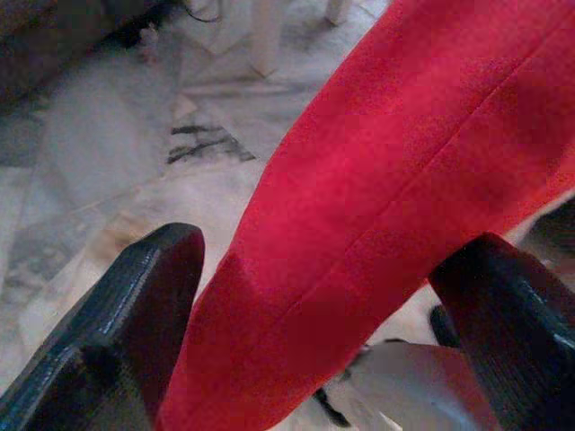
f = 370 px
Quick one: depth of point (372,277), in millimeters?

82 millimeters

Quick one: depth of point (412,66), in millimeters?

78 millimeters

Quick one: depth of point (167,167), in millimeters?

792 millimeters

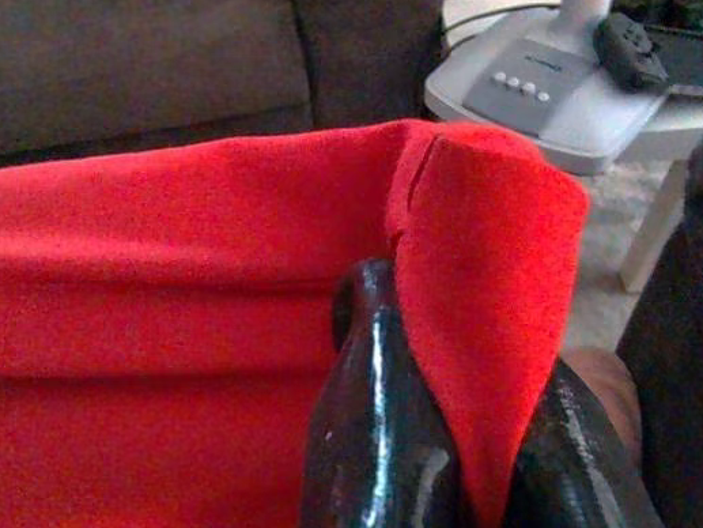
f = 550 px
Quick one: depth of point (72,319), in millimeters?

104 millimeters

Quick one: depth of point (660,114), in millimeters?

552 millimeters

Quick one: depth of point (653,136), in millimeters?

553 millimeters

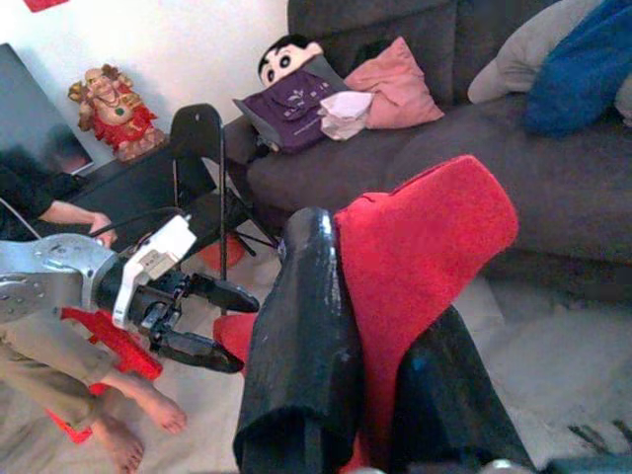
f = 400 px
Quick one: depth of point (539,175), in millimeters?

678 millimeters

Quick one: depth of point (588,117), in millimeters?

652 millimeters

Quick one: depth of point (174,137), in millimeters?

1159 millimeters

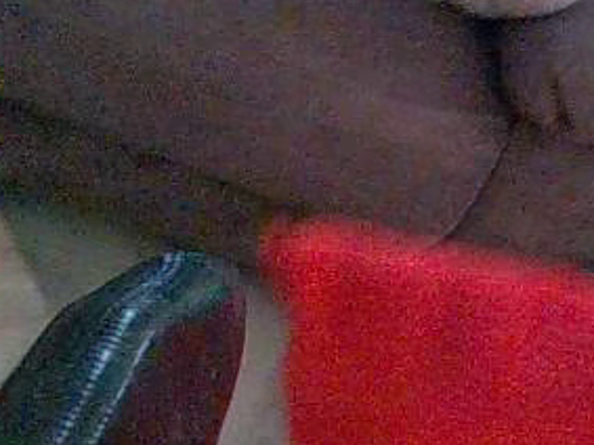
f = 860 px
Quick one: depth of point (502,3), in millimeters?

799 millimeters

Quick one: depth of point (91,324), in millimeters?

79 millimeters

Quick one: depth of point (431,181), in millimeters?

823 millimeters

